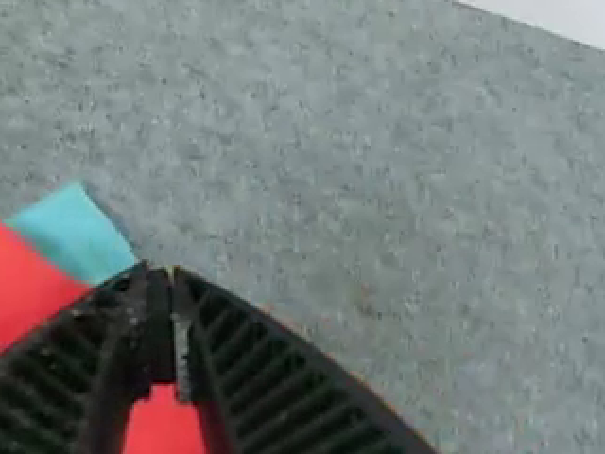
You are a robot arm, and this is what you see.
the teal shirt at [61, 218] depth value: 33.1 centimeters
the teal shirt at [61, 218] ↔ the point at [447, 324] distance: 19.2 centimeters
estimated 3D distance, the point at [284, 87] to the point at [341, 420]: 33.5 centimeters
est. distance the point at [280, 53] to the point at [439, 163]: 10.1 centimeters
